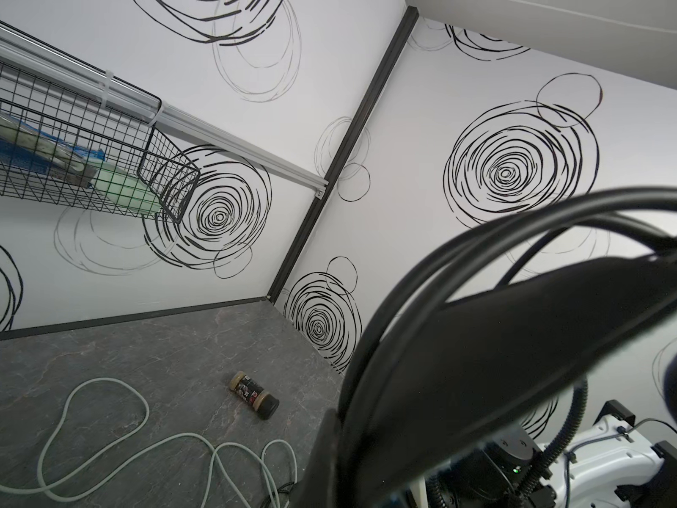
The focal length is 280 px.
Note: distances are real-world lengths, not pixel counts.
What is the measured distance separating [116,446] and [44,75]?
0.479 metres

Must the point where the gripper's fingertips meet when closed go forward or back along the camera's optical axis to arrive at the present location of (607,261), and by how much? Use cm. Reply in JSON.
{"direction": "back", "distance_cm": 2.0}

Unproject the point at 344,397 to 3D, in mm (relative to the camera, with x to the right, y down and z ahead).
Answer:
(2, 40, 83)

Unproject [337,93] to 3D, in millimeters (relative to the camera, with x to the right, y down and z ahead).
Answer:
(-2, -407, 780)

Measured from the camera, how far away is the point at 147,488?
40.2 centimetres

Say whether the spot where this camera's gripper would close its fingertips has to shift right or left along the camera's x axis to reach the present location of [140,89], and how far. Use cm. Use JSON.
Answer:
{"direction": "left", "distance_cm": 30.3}

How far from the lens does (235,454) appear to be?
496 mm

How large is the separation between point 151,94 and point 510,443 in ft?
2.083

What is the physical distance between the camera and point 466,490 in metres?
0.263

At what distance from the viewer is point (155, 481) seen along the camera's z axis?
1.352 ft

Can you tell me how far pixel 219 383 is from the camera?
0.602m

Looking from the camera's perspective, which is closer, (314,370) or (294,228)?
(314,370)

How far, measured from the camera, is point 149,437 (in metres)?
0.457

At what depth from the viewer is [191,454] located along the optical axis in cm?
46.3

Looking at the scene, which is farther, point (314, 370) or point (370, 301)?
point (370, 301)

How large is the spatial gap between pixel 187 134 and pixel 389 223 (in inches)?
21.21

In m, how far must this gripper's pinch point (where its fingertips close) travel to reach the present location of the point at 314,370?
0.744

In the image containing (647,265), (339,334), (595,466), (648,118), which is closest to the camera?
(647,265)

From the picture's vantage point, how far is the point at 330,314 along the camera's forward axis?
0.928 meters

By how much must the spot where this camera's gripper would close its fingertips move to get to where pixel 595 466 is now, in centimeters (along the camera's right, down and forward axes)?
(30.1, 18.1, 22.5)

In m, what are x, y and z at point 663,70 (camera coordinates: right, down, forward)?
(0.635, -0.335, 0.533)

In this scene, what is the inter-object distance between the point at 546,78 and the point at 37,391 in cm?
112.5

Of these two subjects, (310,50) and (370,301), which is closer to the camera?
(310,50)

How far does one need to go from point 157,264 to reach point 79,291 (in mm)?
137

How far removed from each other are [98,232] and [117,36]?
0.312m

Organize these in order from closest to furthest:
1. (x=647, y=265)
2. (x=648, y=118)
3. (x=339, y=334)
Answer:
(x=647, y=265), (x=648, y=118), (x=339, y=334)

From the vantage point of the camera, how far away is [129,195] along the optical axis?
0.369 meters
